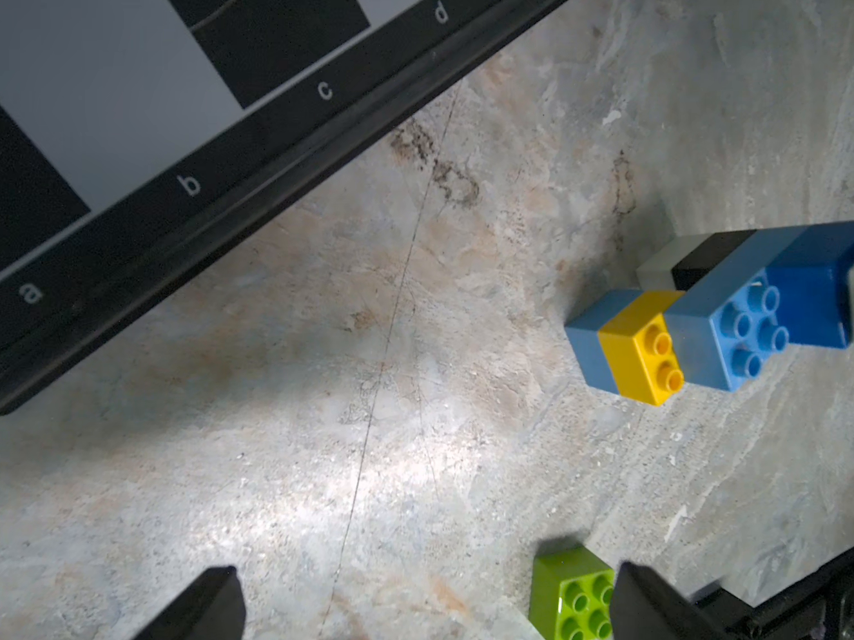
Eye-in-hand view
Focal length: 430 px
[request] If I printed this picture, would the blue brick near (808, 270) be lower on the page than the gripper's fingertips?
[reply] No.
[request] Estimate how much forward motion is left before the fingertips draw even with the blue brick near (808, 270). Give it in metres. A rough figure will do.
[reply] Along the gripper's pointing direction, the blue brick near (808, 270) lies ahead of the fingertips by 0.08 metres.
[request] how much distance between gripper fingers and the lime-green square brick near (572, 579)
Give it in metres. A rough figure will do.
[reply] Distance from the claw tips to the lime-green square brick near (572, 579) is estimated at 0.13 metres.
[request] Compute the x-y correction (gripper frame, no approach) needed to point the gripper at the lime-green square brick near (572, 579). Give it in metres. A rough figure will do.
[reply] The sideways and vertical offset from the gripper's axis to the lime-green square brick near (572, 579) is 0.07 metres right and 0.09 metres down.
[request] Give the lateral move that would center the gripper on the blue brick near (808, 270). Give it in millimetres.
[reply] The lateral shift required before the jaws line up with the blue brick near (808, 270) is 135 millimetres right.
